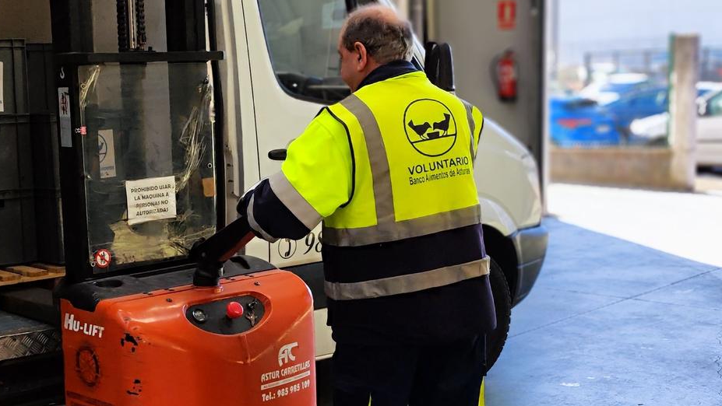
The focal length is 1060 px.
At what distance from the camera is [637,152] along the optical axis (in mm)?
15024

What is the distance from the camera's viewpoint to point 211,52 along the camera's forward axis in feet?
12.3

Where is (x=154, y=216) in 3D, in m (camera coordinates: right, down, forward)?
(-0.72, 0.05, 3.66)

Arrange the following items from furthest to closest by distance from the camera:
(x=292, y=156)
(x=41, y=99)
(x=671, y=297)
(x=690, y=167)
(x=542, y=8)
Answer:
1. (x=690, y=167)
2. (x=542, y=8)
3. (x=671, y=297)
4. (x=41, y=99)
5. (x=292, y=156)

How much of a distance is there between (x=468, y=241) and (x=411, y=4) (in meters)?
8.58

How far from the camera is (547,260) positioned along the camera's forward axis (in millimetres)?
9267

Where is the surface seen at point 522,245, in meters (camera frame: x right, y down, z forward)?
(0.78, 0.21, 5.42)

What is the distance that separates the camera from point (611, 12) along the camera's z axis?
4392 centimetres

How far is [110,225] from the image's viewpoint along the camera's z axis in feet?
11.6

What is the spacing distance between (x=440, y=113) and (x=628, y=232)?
802cm

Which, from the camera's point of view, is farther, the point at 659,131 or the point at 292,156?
the point at 659,131

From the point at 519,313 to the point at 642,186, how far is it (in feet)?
27.2

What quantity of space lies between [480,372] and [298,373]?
76 cm

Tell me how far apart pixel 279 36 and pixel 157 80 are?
1.01 meters

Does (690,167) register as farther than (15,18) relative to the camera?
Yes

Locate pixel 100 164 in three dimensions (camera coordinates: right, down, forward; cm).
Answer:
(-87, -13, 347)

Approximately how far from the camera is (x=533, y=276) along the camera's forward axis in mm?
5614

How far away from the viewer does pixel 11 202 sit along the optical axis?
4304mm

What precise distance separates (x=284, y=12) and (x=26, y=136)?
1.22 meters

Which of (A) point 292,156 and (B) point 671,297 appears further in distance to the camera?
(B) point 671,297

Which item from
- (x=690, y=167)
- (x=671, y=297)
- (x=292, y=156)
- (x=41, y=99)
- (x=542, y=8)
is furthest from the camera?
(x=690, y=167)

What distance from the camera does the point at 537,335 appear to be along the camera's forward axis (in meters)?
6.60

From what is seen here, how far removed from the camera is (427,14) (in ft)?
38.5
